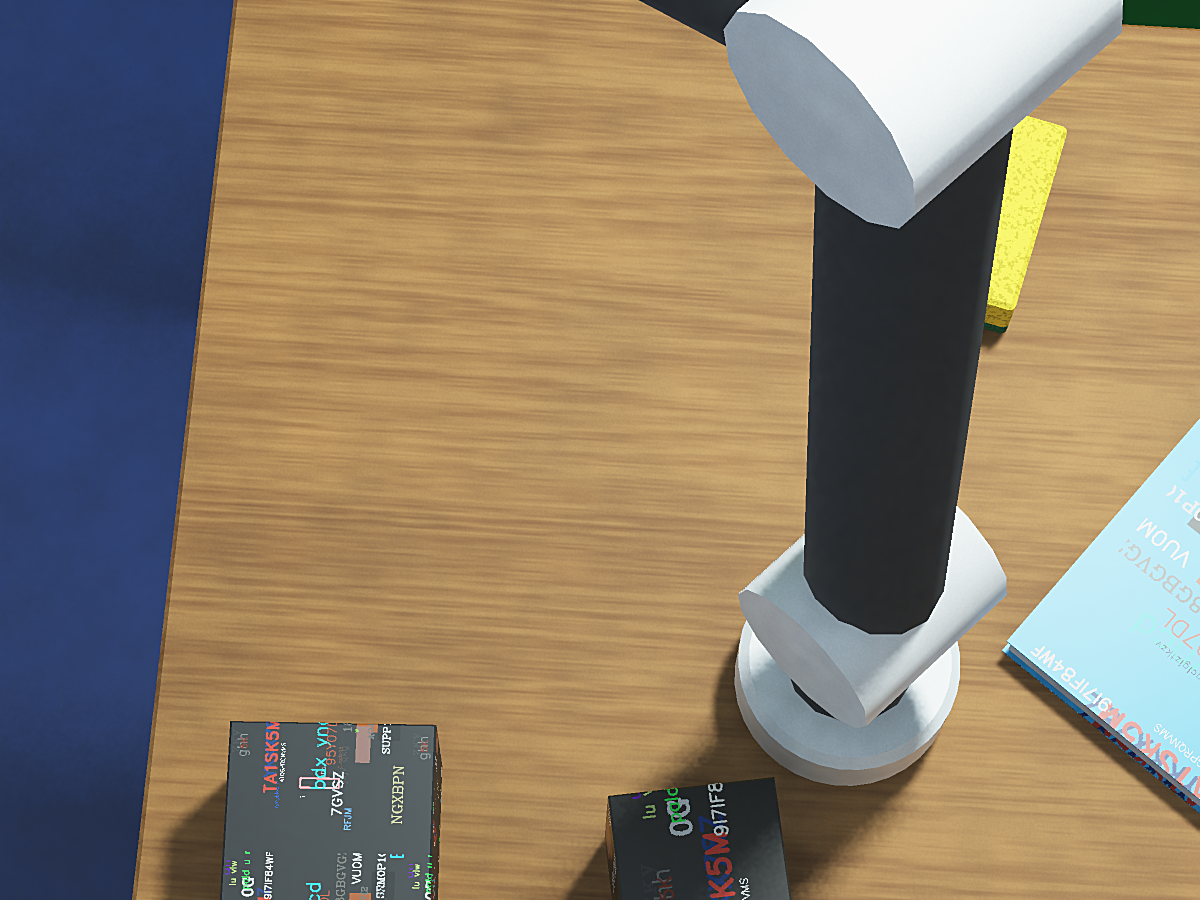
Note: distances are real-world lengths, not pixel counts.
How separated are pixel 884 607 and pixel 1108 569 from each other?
20.6cm

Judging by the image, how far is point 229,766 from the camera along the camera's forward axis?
1133 millimetres

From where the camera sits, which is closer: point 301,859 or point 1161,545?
point 301,859

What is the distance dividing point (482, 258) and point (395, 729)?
0.766 feet

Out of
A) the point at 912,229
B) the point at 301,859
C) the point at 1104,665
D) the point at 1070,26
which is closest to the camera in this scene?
the point at 1070,26

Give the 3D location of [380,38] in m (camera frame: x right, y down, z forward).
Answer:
(-0.095, -0.179, 1.310)

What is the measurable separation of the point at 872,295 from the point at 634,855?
0.353 m

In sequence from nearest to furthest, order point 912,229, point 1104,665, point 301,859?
point 912,229 → point 301,859 → point 1104,665

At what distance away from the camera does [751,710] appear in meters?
1.181

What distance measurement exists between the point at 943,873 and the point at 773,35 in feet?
1.800

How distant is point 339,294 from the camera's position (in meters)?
1.270

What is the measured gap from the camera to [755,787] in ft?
3.689

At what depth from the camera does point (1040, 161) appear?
4.144 feet

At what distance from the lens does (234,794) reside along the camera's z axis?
1129 mm

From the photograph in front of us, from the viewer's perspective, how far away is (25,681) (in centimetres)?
217.8

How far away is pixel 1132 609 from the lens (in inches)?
47.77

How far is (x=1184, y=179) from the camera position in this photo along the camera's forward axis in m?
1.293

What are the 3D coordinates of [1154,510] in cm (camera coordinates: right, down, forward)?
(22.6, 2.5, 122.7)

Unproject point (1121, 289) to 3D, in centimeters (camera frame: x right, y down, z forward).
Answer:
(22.0, -6.8, 127.6)

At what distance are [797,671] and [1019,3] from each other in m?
0.437

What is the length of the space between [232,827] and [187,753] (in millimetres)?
85

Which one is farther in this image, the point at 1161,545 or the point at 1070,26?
the point at 1161,545

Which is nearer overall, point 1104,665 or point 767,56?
point 767,56
